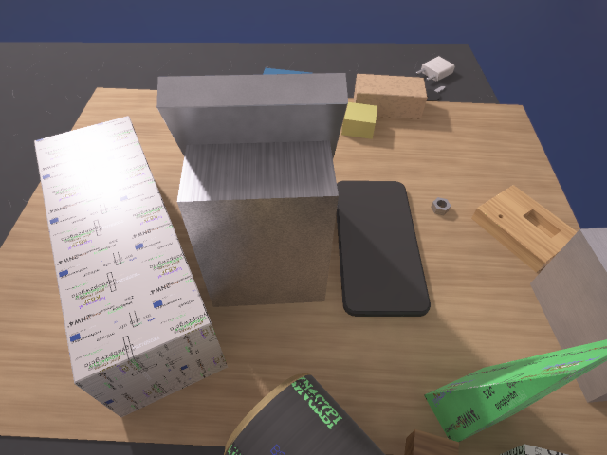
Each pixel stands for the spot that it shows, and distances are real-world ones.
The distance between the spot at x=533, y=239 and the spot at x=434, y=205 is 95mm.
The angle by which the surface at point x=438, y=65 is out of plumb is 89 degrees.
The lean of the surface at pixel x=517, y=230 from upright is 90 degrees.
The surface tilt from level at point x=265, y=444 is 24 degrees.
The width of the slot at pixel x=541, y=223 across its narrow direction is 16mm.
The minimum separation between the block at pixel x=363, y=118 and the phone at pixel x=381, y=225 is 76mm.
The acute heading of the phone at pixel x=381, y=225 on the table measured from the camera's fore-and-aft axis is 2 degrees.
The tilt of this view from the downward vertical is 38 degrees.
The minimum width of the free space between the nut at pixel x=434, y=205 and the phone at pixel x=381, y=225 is 24mm.
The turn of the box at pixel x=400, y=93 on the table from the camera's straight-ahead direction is 87 degrees.
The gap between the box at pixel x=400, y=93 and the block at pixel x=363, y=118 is 7mm.
